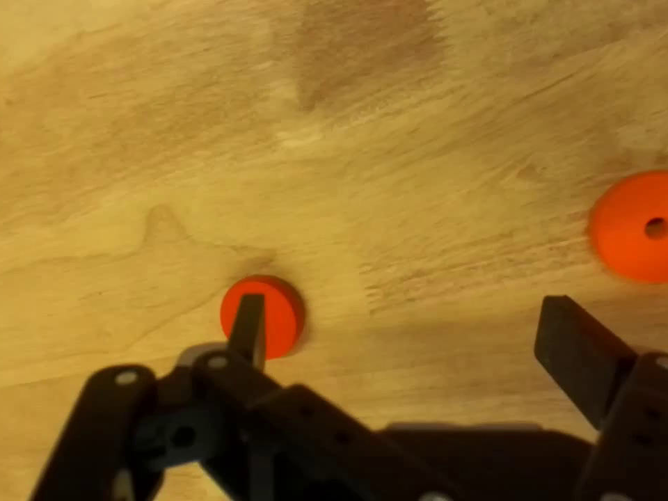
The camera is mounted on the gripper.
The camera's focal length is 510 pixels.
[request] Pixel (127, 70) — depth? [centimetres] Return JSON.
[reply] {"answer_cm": 21.6}
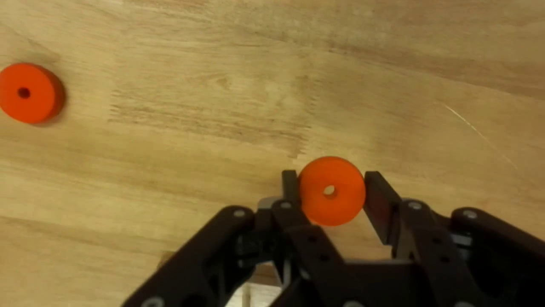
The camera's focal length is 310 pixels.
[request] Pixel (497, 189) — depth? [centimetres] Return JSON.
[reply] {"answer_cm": 23.8}
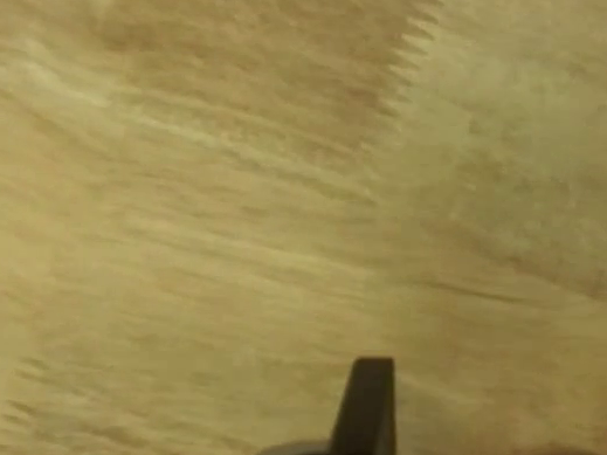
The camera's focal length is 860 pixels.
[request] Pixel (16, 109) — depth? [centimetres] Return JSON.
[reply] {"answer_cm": 18.2}
